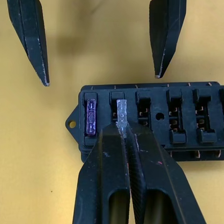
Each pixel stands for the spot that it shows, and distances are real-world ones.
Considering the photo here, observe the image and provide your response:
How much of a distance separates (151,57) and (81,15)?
6.3 centimetres

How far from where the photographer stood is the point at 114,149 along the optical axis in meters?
0.071

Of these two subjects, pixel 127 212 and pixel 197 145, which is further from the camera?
pixel 197 145

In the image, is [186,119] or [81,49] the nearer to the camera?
[186,119]

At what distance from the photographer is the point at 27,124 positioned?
0.441 ft

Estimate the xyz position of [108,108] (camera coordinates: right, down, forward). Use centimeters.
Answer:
(-0.2, -0.2, 11.1)

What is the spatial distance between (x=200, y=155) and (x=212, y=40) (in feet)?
0.279

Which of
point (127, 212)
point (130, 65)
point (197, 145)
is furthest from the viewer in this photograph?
point (130, 65)

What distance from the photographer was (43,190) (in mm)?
126

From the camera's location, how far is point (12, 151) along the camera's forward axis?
0.429 ft

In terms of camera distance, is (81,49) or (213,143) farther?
(81,49)

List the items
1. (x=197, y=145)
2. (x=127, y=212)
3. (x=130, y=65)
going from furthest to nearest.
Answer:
1. (x=130, y=65)
2. (x=197, y=145)
3. (x=127, y=212)

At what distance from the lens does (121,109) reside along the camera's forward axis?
0.343 feet

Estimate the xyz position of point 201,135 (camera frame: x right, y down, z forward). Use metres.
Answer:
(0.045, 0.012, 0.103)

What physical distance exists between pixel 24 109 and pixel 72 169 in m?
0.053

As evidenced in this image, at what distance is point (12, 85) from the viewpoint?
0.460ft

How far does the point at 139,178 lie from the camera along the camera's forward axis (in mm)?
62

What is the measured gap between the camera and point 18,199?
124 millimetres

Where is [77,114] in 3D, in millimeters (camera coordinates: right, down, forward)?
(-22, 2, 129)

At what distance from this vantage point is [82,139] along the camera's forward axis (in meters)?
0.107

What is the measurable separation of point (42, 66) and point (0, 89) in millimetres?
48

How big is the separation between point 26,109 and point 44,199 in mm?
60

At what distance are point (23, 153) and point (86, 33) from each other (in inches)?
3.83
